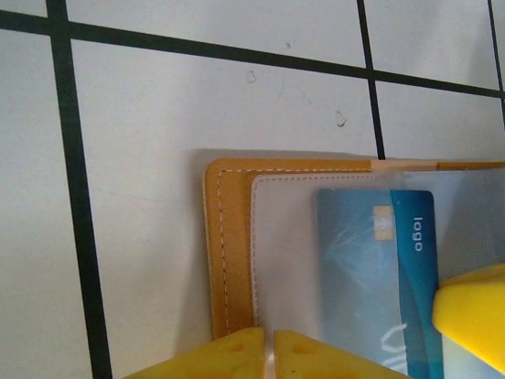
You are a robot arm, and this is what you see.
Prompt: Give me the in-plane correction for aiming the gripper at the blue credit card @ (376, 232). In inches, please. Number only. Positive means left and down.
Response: (-1.4, -0.6)

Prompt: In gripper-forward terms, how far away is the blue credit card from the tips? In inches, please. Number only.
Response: 1.3

